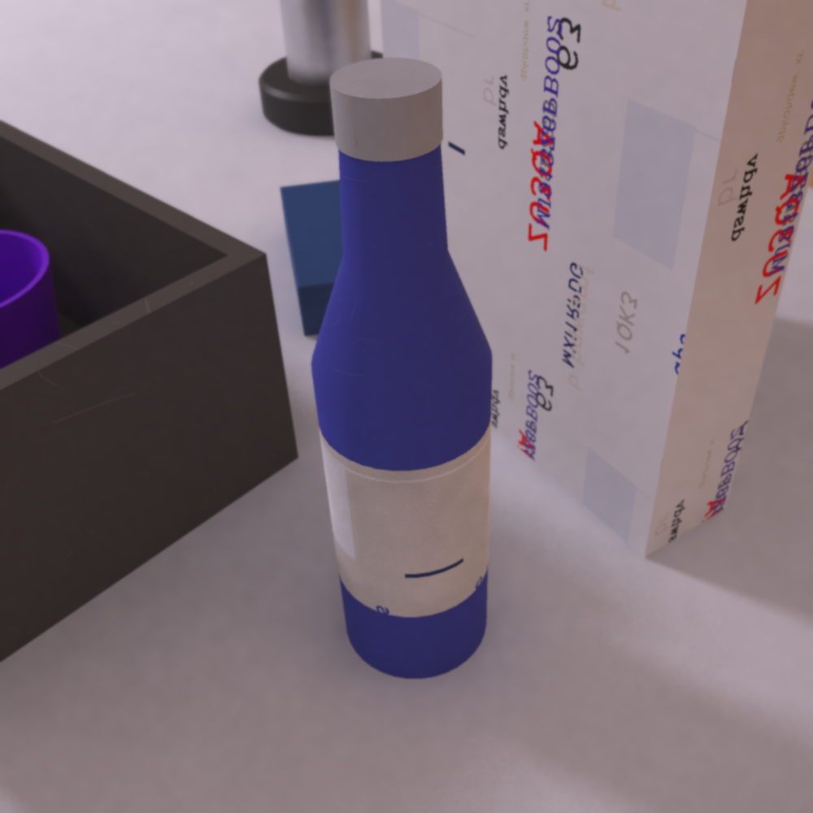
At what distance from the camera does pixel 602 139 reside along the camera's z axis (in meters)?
0.332

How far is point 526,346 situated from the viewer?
0.428 metres

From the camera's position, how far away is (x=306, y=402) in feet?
1.667

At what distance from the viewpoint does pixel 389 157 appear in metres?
0.243

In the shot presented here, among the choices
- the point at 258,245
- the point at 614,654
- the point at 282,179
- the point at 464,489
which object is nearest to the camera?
the point at 464,489

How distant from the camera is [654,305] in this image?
34.2cm

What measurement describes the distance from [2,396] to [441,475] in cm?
16.2

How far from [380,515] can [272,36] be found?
0.826m

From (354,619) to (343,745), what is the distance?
4.7cm

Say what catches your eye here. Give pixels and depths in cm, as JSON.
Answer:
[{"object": "bottle", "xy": [402, 386], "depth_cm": 27.8}]

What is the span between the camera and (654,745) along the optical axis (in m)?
0.343

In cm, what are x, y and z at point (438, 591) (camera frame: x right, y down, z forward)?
(1.2, 6.8, 33.6)

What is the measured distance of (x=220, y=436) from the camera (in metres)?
0.424

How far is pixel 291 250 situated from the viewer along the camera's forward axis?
1.863 ft

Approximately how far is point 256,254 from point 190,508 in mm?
123

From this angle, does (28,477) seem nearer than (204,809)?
No

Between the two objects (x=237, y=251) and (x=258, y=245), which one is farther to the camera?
(x=258, y=245)

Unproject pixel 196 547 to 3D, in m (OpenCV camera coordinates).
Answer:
(-0.098, 0.066, 0.428)
